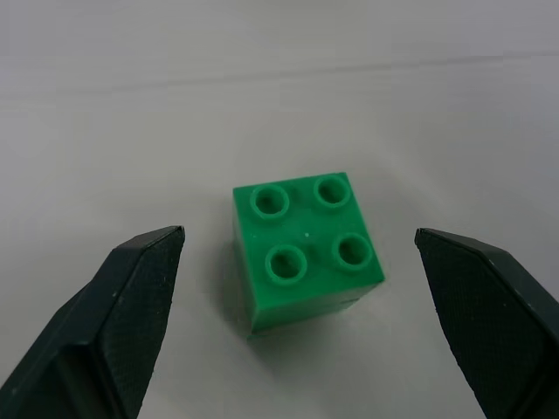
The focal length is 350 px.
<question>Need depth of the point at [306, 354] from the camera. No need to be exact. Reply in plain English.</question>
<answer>Relative to the camera, the point at [306, 354] sits at a depth of 11 centimetres.</answer>
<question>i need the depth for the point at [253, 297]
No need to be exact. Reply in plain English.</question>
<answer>The point at [253, 297] is at a depth of 9 centimetres.</answer>
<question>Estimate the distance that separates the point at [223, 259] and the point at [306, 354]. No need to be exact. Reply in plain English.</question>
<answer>The point at [306, 354] lies at a distance from the point at [223, 259] of about 4 centimetres.</answer>
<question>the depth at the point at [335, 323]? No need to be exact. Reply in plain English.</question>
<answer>From where the picture was taken, the point at [335, 323] is about 11 centimetres away.</answer>
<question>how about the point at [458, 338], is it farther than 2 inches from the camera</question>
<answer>yes</answer>
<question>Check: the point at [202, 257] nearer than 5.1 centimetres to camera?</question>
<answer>no</answer>
